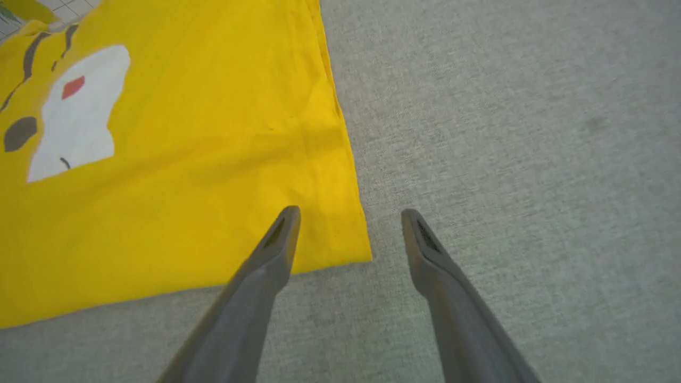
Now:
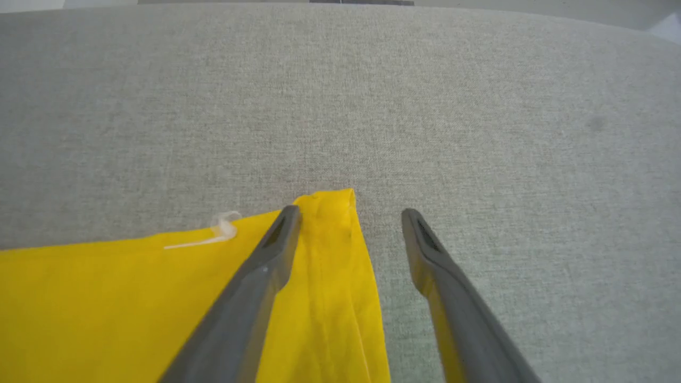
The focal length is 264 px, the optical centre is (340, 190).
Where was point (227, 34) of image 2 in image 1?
out of view
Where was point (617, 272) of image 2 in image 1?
out of view
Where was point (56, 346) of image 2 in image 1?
[141, 95]
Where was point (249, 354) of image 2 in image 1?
on the gripper
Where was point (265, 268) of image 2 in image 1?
on the gripper
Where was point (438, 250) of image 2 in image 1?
on the gripper
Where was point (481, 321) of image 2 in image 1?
on the gripper
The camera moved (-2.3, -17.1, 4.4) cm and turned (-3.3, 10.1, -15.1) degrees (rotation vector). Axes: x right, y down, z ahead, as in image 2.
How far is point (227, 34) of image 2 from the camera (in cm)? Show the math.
Match in image 1: out of view, so can't triangulate
Depth ≈ 15.5 cm
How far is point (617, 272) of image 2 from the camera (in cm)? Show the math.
Match in image 1: out of view, so can't triangulate
Depth ≈ 12.7 cm
